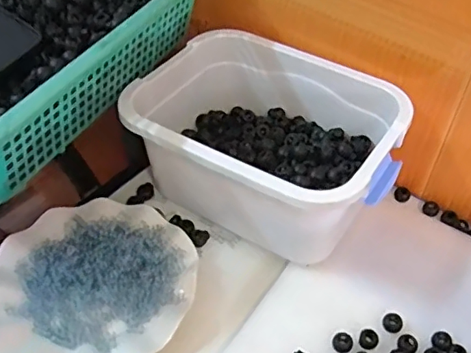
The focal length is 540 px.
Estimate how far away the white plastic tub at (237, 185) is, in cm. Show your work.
Opposite edges: (137, 79), (381, 200)
Actual size ≈ 27.8 cm
Size in pixels = √((381 − 137)² + (200 − 79)²) = 272 px
Distance from the camera = focal length × actual size / size in pixels = 540 × 27.8 / 272 = 55.2 cm
